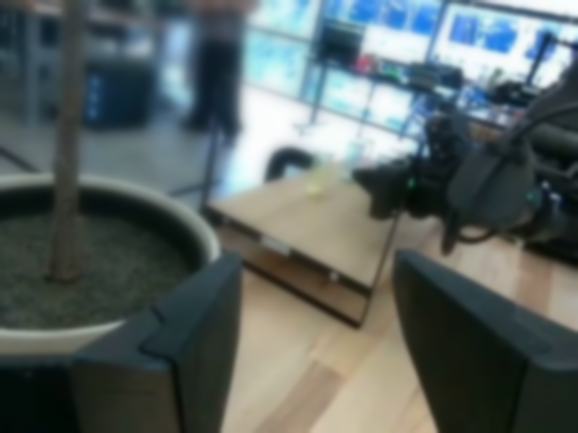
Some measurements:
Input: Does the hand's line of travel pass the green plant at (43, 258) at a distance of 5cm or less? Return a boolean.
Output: False
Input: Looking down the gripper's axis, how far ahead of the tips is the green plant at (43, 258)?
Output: 7.6cm
